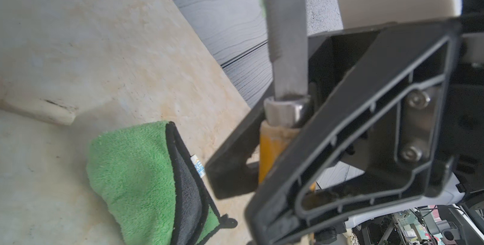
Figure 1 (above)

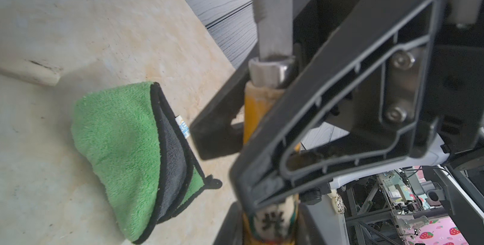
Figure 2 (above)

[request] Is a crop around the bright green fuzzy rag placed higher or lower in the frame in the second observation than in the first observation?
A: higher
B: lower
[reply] A
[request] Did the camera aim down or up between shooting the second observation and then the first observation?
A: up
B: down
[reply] A
